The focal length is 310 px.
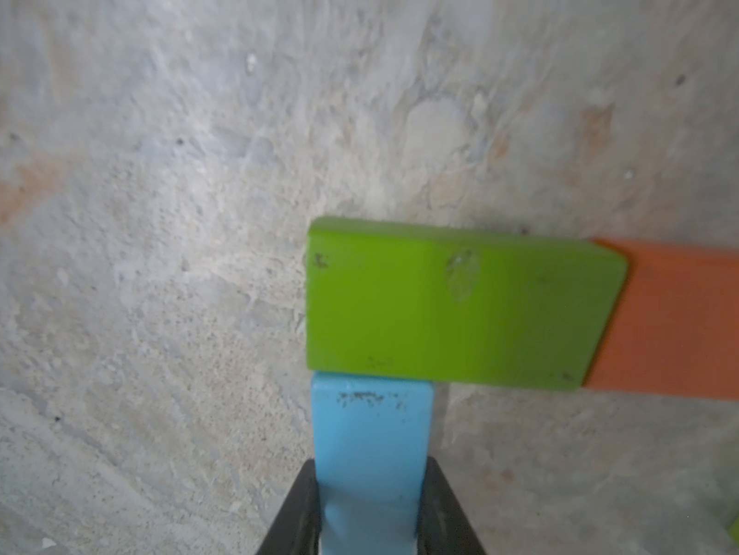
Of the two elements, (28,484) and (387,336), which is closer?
(387,336)

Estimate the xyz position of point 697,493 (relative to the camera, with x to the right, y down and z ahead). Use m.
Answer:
(0.117, 0.072, 0.108)

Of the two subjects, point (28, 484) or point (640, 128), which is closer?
point (640, 128)

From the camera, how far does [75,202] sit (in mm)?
74

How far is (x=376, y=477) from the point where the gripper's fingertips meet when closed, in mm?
18

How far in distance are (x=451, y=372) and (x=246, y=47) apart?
75mm

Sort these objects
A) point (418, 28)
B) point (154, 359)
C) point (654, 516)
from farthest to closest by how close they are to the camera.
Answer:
point (654, 516) > point (154, 359) > point (418, 28)

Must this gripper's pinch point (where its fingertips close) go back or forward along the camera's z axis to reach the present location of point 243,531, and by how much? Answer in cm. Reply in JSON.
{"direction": "forward", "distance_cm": 2.0}

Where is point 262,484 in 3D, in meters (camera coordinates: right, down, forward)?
(-0.037, 0.067, 0.105)

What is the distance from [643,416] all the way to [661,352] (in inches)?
1.87

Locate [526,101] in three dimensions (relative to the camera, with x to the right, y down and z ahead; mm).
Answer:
(33, -34, 67)

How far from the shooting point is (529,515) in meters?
0.111

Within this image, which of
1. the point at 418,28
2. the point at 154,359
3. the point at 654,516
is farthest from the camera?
the point at 654,516

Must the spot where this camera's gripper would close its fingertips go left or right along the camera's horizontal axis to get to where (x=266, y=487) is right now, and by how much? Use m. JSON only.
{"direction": "left", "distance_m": 0.036}

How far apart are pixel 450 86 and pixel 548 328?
1.98 inches

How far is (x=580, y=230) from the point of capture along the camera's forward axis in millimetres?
76

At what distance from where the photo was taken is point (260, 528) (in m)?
0.112

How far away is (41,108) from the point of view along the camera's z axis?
2.66 inches

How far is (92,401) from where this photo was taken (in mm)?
93

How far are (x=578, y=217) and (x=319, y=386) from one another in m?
0.071

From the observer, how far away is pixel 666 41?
6.4 cm

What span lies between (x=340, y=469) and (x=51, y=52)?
0.105 metres

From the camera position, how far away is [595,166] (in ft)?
0.234

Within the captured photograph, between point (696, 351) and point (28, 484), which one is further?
point (28, 484)

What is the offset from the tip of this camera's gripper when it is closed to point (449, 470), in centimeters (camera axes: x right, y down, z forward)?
(2.8, 0.6, 1.1)

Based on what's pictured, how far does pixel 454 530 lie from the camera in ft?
0.208

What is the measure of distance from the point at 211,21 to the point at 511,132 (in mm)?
64
